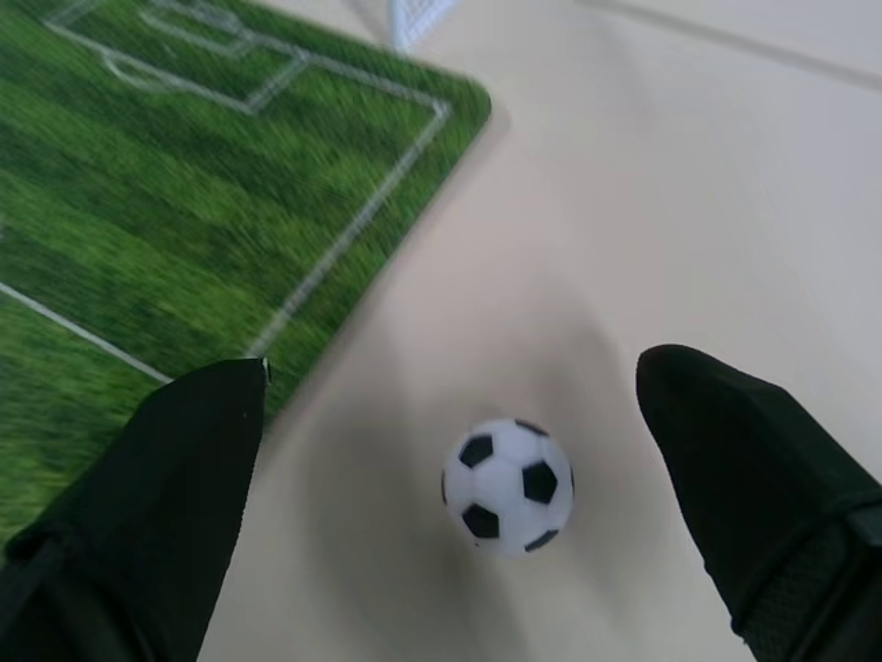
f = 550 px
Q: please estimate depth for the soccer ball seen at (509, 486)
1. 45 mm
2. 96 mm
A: 2. 96 mm
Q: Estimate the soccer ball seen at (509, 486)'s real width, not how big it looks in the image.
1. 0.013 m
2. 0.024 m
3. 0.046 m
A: 2. 0.024 m
